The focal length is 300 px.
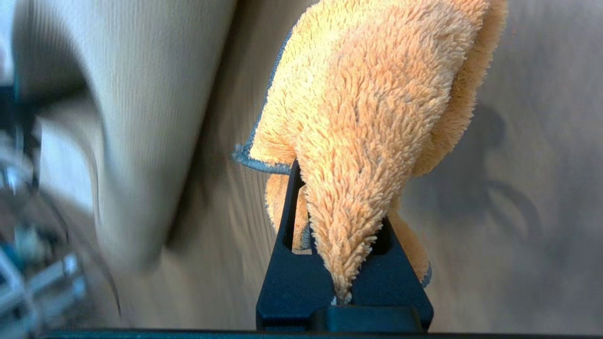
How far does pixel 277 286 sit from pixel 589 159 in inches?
8.92

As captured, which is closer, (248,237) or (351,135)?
(351,135)

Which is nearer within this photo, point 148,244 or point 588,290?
point 588,290

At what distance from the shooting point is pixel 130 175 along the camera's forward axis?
13.40 inches

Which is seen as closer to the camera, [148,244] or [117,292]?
[148,244]

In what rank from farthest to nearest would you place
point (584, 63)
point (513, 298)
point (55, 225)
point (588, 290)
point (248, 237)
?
point (55, 225) → point (248, 237) → point (513, 298) → point (588, 290) → point (584, 63)

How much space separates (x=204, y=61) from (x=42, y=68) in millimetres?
168

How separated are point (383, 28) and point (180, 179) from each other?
13.16 inches

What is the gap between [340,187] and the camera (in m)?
0.079

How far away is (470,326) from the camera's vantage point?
0.956 feet

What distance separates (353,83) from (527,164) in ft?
0.625

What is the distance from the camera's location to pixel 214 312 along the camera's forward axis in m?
0.639

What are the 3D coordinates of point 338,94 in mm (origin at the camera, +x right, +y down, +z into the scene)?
(11, -22, 90)

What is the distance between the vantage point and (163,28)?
0.228m

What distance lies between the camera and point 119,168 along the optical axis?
0.337 m

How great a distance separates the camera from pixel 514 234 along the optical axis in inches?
9.25

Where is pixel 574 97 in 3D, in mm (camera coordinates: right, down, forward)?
(168, -44, 181)

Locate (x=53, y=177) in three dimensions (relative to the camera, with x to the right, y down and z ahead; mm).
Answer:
(-615, 21, 728)

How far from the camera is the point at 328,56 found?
103 millimetres

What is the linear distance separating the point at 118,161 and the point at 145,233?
152 mm

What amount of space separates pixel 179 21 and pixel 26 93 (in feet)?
0.684

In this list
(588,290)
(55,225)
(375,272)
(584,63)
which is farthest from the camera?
(55,225)

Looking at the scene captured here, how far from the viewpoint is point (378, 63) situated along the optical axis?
3.50 inches
